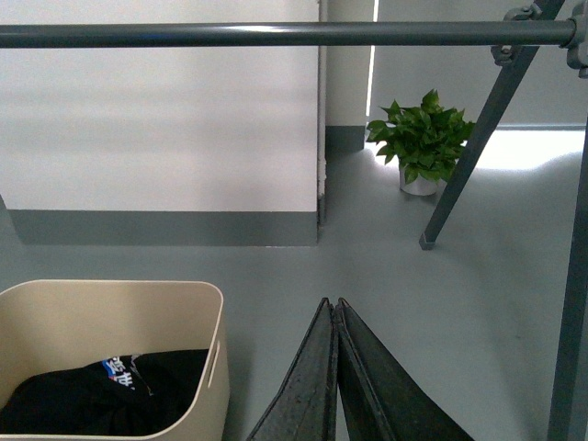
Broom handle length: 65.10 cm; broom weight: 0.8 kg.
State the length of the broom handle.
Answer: The broom handle is 65.10 cm long.
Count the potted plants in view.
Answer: There is one potted plant.
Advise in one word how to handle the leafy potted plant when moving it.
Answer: Gently
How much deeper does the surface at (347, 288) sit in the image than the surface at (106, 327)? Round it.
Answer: 31 cm
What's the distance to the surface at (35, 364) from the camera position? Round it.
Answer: 63 cm
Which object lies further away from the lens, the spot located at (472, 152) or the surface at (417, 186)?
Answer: the surface at (417, 186)
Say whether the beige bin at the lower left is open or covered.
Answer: The beige bin is open at the top.
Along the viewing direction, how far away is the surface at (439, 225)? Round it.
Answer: 100 cm
